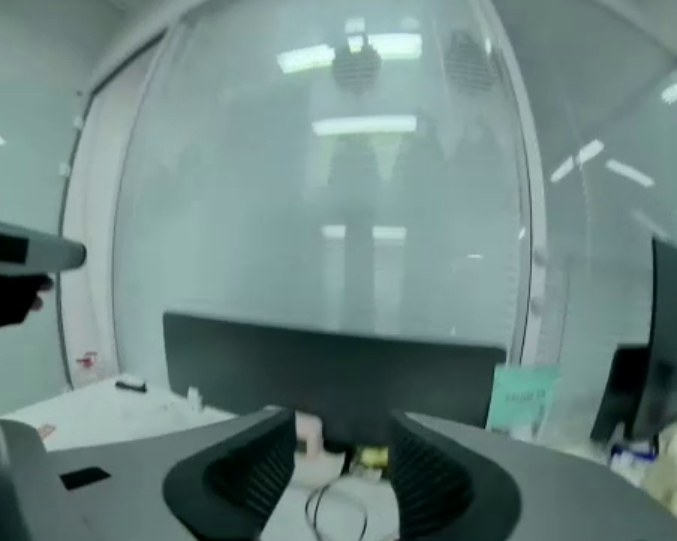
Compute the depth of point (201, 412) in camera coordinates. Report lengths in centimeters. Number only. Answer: 48.9
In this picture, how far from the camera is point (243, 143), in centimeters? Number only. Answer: 57.3
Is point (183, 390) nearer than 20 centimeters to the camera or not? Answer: no
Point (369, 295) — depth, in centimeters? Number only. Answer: 48.7
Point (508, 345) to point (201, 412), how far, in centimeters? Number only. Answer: 79.2
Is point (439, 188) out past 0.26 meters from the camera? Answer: yes
